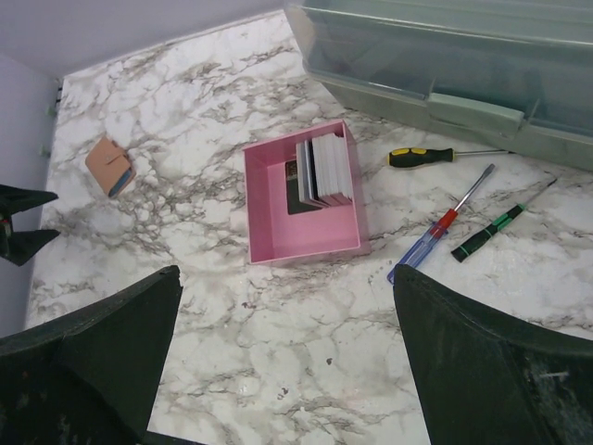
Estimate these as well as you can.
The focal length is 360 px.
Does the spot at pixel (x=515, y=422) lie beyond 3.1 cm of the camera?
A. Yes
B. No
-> A. Yes
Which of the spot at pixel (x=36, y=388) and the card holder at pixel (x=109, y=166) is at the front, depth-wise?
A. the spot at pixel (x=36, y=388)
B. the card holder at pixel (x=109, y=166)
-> A. the spot at pixel (x=36, y=388)
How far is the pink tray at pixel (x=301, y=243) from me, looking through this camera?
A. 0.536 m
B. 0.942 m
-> A. 0.536 m
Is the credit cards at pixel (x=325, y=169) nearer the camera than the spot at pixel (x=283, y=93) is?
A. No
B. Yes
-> B. Yes
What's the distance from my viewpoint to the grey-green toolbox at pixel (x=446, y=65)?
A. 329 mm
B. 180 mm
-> A. 329 mm
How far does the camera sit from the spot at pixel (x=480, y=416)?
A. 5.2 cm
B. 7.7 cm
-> B. 7.7 cm
